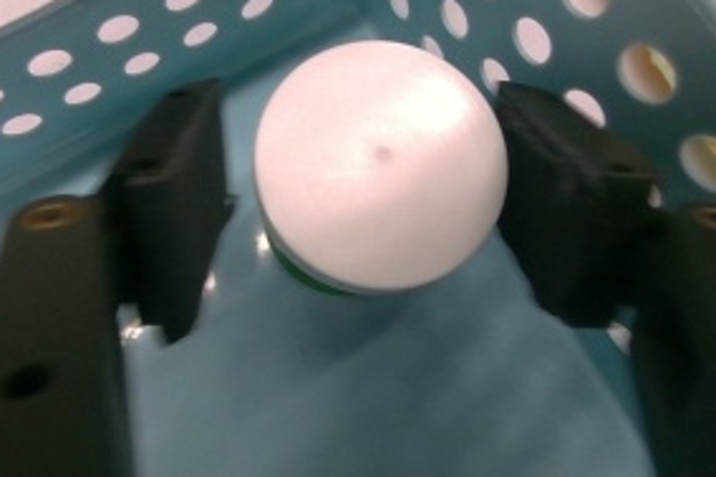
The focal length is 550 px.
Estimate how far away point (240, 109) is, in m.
0.144
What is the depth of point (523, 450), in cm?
12.8
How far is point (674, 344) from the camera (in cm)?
6.3
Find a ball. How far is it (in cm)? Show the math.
Pixel: (379, 167)
Opposite edges: (255, 165), (505, 165)
Apparent span = 505 - 255 = 250 px
Real span ~ 3.8 cm
Depth = focal length * real span / apparent span = 550 * 3.8 / 250 = 8.4 cm
